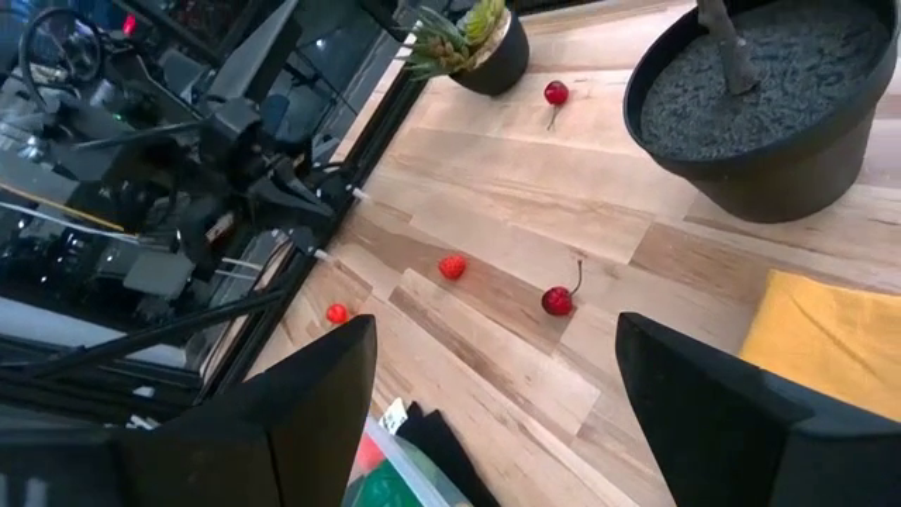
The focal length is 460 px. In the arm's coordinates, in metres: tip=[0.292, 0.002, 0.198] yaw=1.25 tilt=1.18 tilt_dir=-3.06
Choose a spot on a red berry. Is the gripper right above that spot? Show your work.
Red berry: pixel (452, 266)
Going straight down, the gripper lands at: (763, 474)
Error right in the picture: about -0.191 m
Error up in the picture: about 0.207 m
Picture right, in the arm's axes = (cos(yaw), sin(yaw)) = (cos(1.25), sin(1.25)) = (0.315, 0.949)
Picture up, in the arm's axes = (-sin(yaw), cos(yaw)) = (-0.949, 0.315)
Move = error right * picture right + error up * picture up = -0.191 * (0.315, 0.949) + 0.207 * (-0.949, 0.315) = (-0.257, -0.116) m
Goal = tip + move = (0.292, 0.002) + (-0.257, -0.116) = (0.035, -0.114) m
Length of the move = sqrt((-0.257)^2 + (-0.116)^2) = 0.282 m
Lined up (within 0.02 m)? 0.282 >= 0.02, so no
